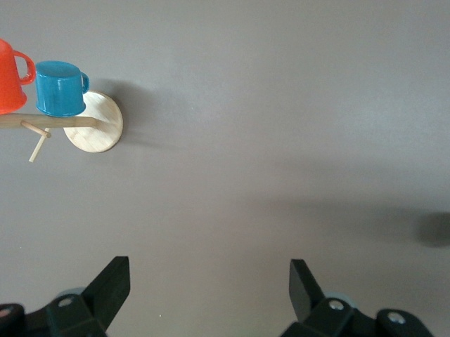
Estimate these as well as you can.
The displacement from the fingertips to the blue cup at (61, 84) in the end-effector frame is 25.2 cm left, 17.6 cm up and 27.9 cm forward.
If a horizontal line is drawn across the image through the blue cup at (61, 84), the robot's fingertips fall below it.
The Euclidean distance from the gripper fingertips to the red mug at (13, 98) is 33.5 cm.
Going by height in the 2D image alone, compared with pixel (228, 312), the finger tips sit higher.
